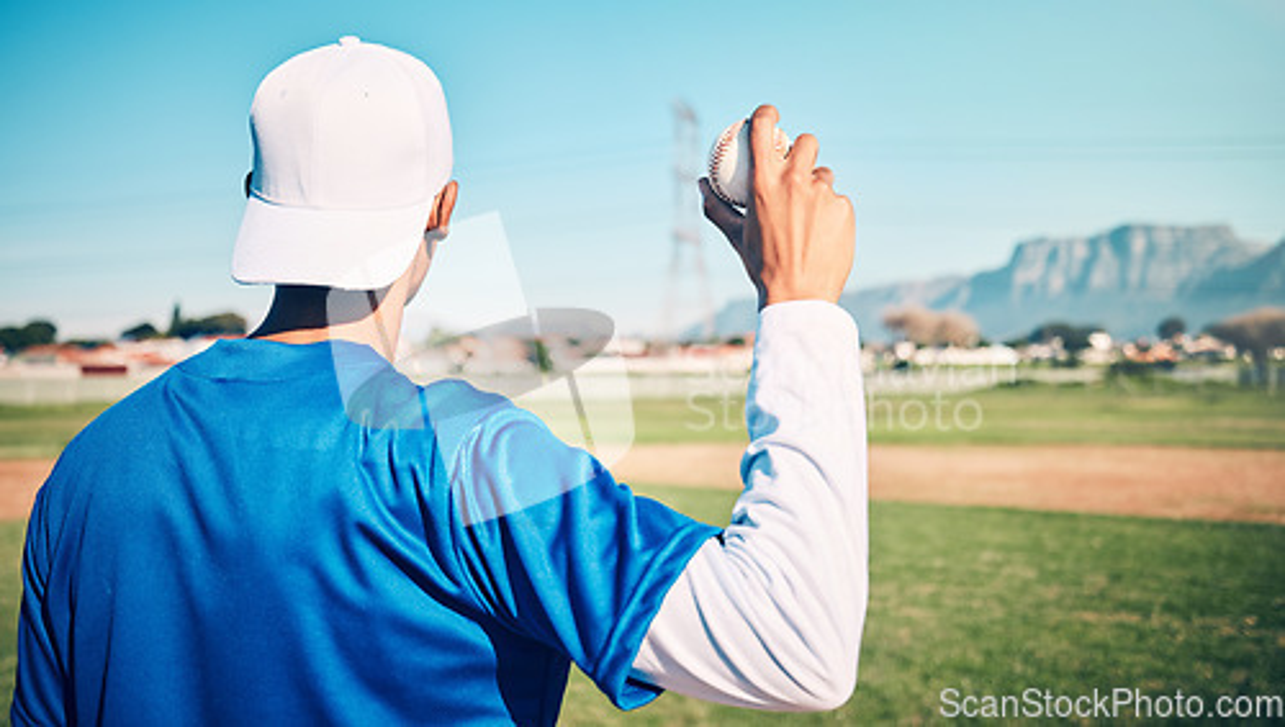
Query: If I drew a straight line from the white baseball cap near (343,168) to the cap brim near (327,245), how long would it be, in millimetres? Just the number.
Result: 65
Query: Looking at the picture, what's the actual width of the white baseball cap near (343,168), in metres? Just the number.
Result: 0.161
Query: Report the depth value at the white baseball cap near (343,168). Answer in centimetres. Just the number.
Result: 88.8
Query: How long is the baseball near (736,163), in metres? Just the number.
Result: 0.073
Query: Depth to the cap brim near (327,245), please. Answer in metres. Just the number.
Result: 0.894
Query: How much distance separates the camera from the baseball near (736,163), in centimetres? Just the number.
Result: 97.1
